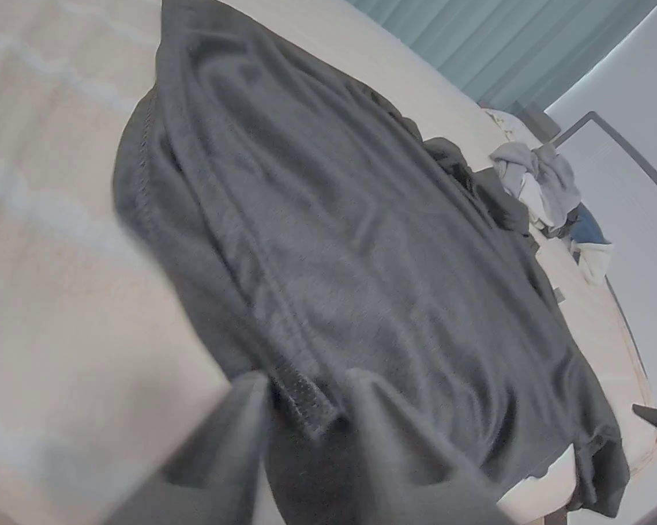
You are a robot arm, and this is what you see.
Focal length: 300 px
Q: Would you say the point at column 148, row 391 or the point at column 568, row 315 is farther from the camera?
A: The point at column 568, row 315.
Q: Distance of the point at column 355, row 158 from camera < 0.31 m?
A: Yes.
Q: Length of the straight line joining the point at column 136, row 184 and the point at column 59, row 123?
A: 0.052 m.
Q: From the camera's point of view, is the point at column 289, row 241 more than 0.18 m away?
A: No.
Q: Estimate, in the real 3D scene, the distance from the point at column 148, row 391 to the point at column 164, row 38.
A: 0.211 m.
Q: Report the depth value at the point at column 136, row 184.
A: 0.103 m.
